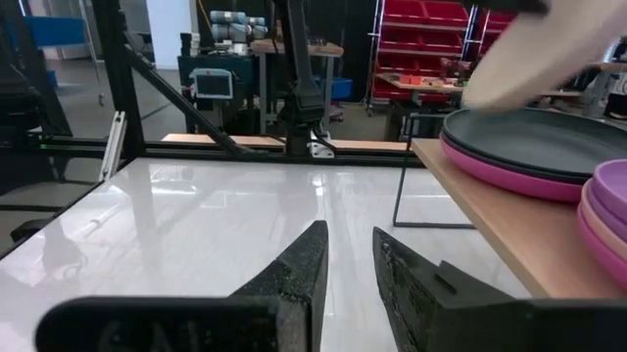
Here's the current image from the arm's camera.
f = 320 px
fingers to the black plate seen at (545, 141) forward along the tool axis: 27.0 centimetres
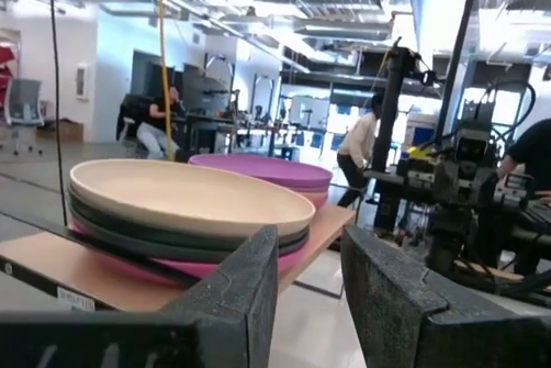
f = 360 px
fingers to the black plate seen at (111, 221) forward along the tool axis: 9.9 centimetres
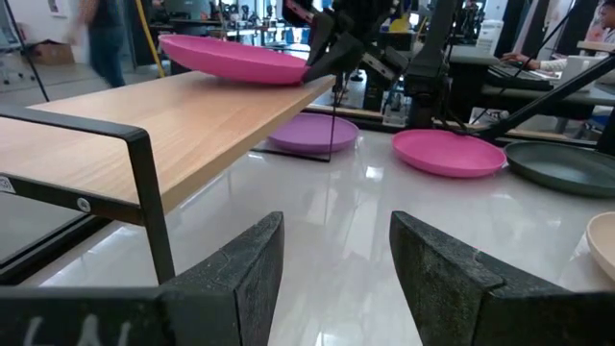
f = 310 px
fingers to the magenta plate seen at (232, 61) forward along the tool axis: 25.6 centimetres
